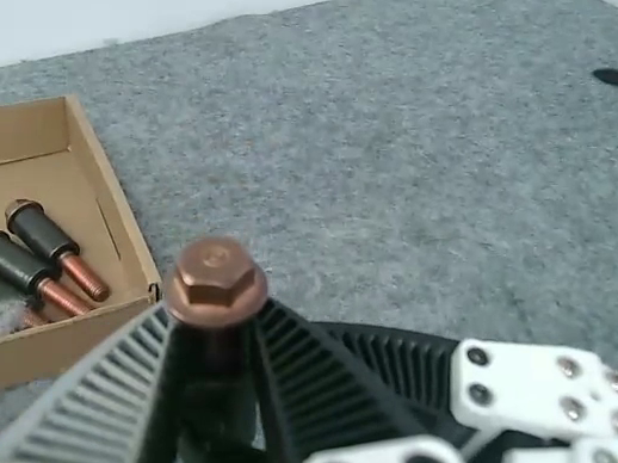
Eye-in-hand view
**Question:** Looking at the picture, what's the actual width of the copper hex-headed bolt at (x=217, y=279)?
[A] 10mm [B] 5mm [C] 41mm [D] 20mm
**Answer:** [D]

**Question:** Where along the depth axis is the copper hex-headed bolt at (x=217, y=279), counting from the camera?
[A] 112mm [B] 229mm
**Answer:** [A]

